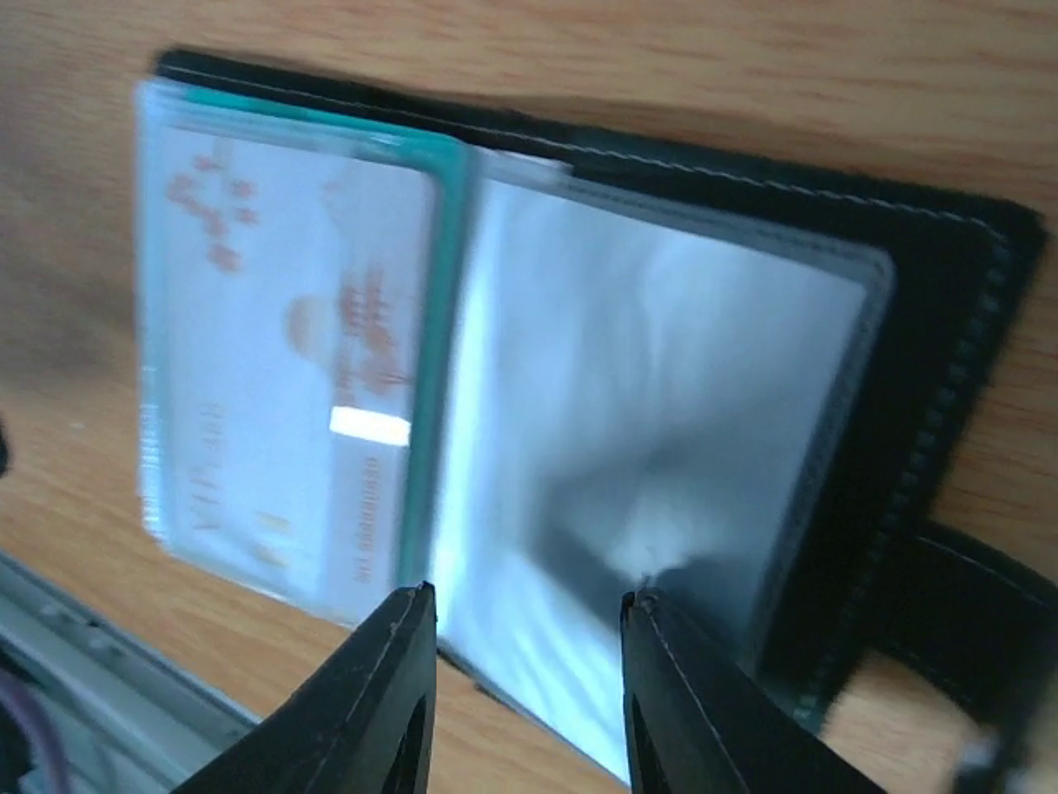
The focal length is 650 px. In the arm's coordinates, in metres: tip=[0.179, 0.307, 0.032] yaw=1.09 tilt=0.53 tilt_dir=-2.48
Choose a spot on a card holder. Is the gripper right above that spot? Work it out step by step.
Card holder: at (949, 257)
Where the gripper would land: (574, 572)
Offset right in the image ≈ 0.047 m
Offset up in the image ≈ 0.053 m
Image right, in the arm's axes = (cos(yaw), sin(yaw)) = (cos(1.09), sin(1.09)) = (0.462, 0.887)
Image up, in the arm's axes = (-sin(yaw), cos(yaw)) = (-0.887, 0.462)
Move = offset right · image right + offset up · image up = 0.047 · (0.462, 0.887) + 0.053 · (-0.887, 0.462) = (-0.025, 0.066) m
Target = tip + move = (0.179, 0.307) + (-0.025, 0.066) = (0.154, 0.373) m
Length of the move = √((-0.025)² + 0.066²) = 0.071 m
Lined up (within 0.02 m)? 0.071 ≥ 0.02, so no
